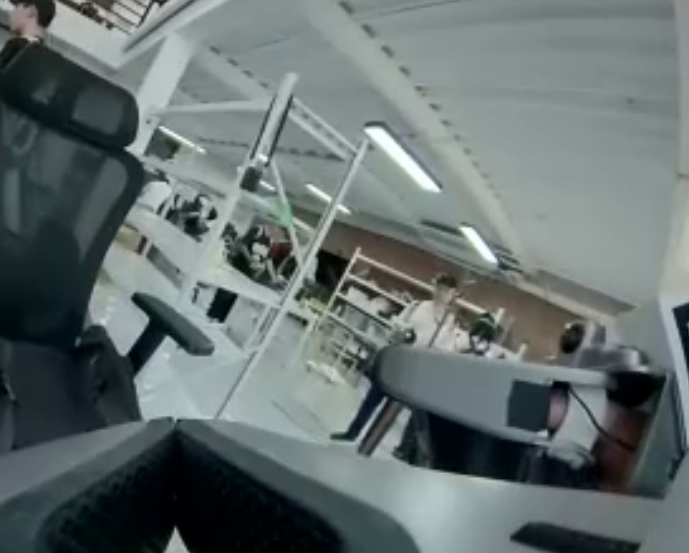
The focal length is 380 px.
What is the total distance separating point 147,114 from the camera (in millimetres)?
2740

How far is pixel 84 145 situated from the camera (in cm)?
71.7

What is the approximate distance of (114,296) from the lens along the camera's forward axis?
2560 millimetres

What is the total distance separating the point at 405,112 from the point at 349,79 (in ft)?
1.848

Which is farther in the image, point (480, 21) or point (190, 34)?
point (190, 34)

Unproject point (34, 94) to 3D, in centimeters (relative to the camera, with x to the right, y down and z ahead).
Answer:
(-63.0, -40.2, 57.4)

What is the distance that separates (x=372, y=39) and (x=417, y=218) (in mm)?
3534

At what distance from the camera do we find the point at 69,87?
0.651m

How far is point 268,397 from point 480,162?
3.042m

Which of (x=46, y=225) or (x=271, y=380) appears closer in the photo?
(x=46, y=225)

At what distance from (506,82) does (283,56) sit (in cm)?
185.0

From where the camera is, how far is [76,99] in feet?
2.207

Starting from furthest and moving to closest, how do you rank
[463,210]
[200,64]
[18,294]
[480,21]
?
[463,210] > [200,64] > [480,21] > [18,294]

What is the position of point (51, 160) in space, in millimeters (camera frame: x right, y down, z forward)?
(-631, -264, 653)

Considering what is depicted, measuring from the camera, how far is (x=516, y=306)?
5925mm

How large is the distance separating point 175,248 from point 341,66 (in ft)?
7.078

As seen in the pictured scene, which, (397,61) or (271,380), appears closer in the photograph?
(397,61)

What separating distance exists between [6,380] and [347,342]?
18.265 feet

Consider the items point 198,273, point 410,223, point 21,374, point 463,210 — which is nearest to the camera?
point 21,374

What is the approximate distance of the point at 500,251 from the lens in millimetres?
5767

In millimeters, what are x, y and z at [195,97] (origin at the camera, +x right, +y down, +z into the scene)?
(-1687, -2240, 4183)

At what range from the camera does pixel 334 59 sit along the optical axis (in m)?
2.960

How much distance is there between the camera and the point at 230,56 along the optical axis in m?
3.506
